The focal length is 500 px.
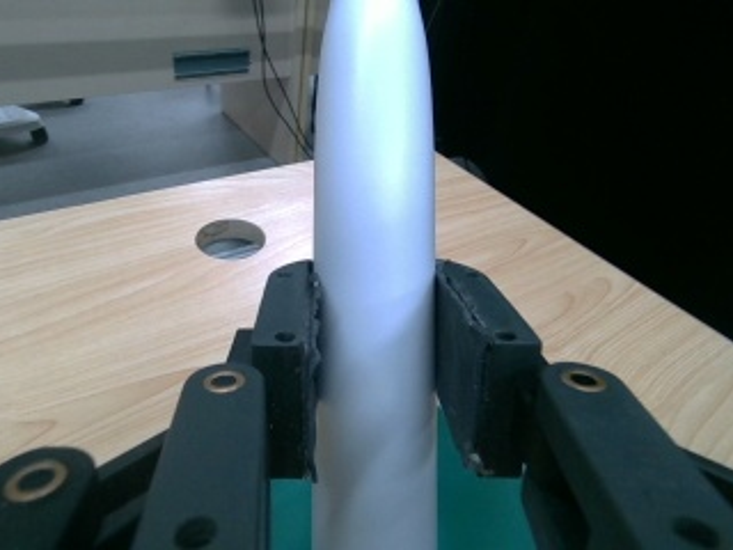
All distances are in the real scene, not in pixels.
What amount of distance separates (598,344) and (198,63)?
1214 mm

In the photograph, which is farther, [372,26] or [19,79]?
[19,79]

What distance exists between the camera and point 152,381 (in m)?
0.247

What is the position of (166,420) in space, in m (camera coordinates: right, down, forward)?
(-0.096, 0.070, 0.231)

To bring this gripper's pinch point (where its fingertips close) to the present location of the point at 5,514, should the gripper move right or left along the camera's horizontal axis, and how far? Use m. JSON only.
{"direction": "left", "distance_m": 0.036}

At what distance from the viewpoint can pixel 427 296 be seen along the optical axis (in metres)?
0.093

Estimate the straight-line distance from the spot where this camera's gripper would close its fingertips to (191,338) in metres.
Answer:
0.189

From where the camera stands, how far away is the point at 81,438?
0.215 metres

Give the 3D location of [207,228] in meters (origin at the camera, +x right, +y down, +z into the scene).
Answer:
(-0.116, -0.034, 0.354)

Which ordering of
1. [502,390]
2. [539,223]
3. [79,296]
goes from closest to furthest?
1. [502,390]
2. [79,296]
3. [539,223]

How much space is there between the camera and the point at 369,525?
0.292 feet

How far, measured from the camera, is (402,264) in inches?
3.55

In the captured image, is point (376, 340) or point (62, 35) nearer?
point (376, 340)

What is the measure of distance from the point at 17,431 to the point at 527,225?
0.376 meters

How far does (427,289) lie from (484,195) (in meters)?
0.376

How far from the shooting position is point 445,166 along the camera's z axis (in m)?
0.487

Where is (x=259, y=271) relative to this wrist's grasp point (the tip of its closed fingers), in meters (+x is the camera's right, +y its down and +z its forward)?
(-0.070, -0.010, 0.211)

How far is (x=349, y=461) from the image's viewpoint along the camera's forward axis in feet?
0.293

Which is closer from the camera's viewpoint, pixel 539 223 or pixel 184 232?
pixel 184 232

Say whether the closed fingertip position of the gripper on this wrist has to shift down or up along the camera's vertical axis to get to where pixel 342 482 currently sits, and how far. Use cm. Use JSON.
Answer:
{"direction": "down", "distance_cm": 3.0}

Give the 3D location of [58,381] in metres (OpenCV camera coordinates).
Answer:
(-0.155, 0.054, 0.236)

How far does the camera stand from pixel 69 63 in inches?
41.28

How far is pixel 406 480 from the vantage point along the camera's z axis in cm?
9.0

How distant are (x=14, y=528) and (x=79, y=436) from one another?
20.2cm

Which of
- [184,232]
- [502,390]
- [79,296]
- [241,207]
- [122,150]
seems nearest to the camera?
[502,390]

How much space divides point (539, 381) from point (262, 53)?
55.25 inches

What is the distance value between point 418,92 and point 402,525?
80 millimetres
